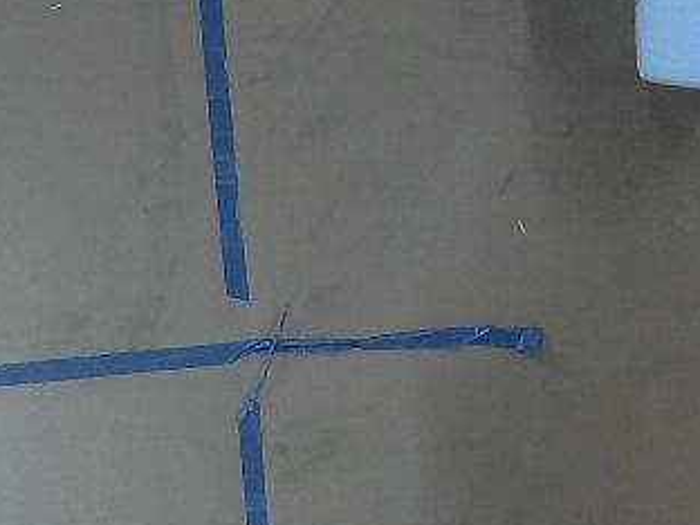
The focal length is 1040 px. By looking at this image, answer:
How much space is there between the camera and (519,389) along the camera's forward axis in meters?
0.495

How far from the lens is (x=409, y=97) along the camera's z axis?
0.467 m

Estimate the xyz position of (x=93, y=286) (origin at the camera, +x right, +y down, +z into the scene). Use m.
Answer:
(-0.115, 0.011, 0.458)

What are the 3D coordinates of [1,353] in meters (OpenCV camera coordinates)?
(-0.157, 0.041, 0.456)

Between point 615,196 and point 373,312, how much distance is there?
4.72 inches

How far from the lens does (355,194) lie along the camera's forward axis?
0.470 m

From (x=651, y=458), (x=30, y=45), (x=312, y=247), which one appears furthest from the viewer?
(x=651, y=458)

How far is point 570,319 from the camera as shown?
0.494 m

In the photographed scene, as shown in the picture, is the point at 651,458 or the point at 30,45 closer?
the point at 30,45

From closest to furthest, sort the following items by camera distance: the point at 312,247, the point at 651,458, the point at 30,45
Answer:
the point at 30,45, the point at 312,247, the point at 651,458

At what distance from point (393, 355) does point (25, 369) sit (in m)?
0.168

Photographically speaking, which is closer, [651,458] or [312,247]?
[312,247]

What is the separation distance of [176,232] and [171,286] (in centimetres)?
2.5

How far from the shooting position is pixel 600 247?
19.31 inches

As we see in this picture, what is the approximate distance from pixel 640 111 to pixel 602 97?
0.72 inches

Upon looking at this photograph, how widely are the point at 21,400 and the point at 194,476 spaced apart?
0.087 m

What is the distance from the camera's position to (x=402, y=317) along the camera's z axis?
18.96 inches

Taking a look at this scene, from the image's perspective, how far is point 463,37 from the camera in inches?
18.36

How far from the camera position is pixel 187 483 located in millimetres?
478

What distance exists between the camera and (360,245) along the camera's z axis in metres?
0.473

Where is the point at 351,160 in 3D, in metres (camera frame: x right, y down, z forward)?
(0.000, -0.045, 0.467)

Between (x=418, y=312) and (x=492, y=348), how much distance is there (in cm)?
3.8

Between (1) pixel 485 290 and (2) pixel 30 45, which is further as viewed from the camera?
(1) pixel 485 290
